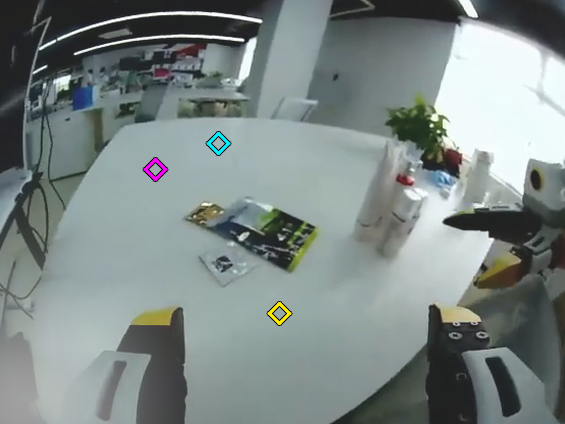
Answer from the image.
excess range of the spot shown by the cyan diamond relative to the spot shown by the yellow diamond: 439 millimetres.
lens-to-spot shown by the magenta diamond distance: 462 millimetres.
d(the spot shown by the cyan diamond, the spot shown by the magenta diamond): 263 millimetres.
